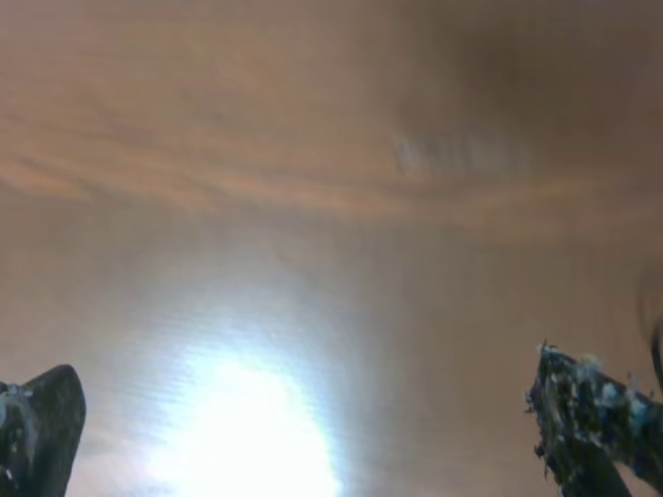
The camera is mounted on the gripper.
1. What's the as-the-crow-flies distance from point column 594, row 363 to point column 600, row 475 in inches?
9
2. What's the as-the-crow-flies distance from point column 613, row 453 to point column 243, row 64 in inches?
11
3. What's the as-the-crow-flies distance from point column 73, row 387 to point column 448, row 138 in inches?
10
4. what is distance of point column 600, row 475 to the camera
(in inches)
3
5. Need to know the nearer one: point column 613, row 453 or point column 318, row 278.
point column 613, row 453
